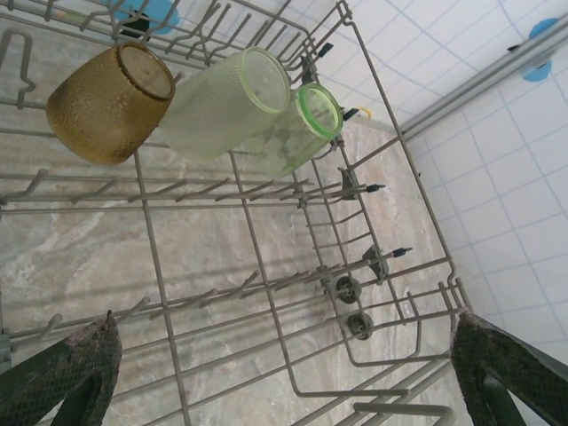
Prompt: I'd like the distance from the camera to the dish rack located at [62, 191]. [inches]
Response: about 12.1 inches

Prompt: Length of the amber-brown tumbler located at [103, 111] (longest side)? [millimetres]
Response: about 98 millimetres

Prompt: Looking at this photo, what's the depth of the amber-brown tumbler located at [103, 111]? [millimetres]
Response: about 248 millimetres

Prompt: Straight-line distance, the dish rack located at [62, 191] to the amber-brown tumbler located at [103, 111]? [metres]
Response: about 0.104 metres

